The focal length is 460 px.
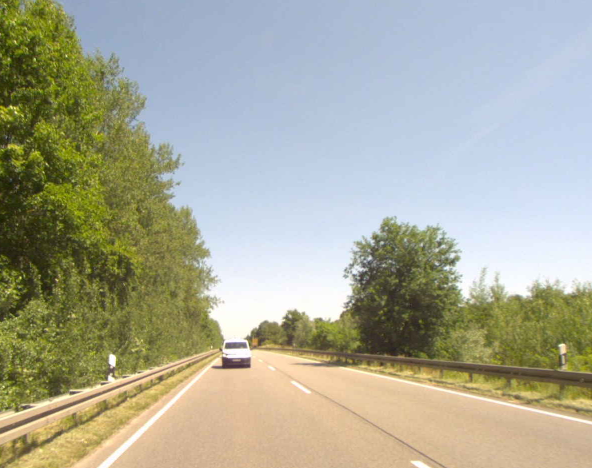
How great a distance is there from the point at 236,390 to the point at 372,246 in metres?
18.5

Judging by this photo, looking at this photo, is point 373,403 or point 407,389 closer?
point 373,403

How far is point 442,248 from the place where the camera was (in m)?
28.2

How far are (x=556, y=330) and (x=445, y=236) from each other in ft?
43.8

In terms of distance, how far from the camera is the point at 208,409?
10525 millimetres

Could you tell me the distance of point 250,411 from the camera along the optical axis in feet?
33.5

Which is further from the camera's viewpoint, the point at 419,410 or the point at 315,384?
the point at 315,384

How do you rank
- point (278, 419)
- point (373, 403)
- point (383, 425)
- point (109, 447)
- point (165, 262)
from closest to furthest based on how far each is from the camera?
point (109, 447) → point (383, 425) → point (278, 419) → point (373, 403) → point (165, 262)

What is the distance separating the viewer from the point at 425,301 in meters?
27.7

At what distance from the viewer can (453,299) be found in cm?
2780

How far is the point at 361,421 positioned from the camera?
885 centimetres

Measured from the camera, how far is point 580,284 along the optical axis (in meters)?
33.9

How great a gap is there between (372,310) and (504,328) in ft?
51.8

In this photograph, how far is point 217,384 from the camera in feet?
55.2

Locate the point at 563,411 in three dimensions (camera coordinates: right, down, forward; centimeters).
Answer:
(544, 365, 966)

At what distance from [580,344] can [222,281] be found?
126ft

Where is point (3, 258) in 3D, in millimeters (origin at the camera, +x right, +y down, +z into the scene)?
(-8539, 567, 12453)

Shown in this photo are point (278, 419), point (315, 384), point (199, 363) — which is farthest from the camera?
point (199, 363)

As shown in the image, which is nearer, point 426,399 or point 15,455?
point 15,455

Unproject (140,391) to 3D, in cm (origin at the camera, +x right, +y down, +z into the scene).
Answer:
(-480, 472, 1286)

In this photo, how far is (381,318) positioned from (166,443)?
21.4 meters

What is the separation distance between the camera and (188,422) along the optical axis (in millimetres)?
8864

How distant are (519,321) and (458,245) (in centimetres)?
1235
